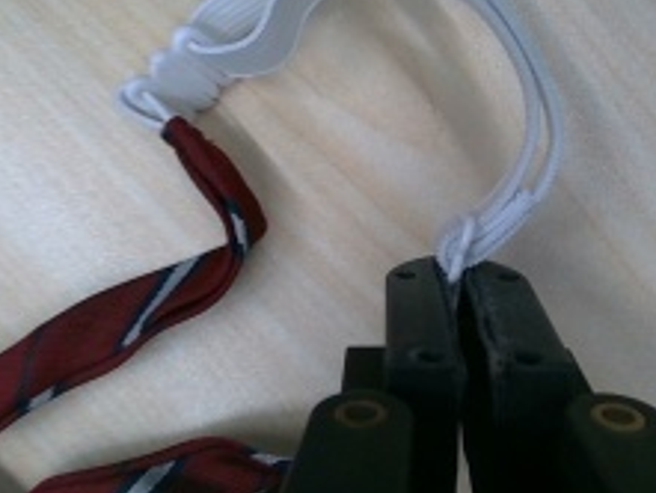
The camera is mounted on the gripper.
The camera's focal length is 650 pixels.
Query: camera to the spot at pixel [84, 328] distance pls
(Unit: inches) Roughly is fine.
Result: 5 in.
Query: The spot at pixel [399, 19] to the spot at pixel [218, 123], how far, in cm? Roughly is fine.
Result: 4 cm.
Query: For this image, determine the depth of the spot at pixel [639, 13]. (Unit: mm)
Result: 121 mm.
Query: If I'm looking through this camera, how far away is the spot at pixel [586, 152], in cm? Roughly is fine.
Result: 12 cm.
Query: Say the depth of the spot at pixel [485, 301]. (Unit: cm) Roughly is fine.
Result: 9 cm.
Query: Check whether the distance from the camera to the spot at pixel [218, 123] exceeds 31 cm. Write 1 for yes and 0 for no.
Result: 0
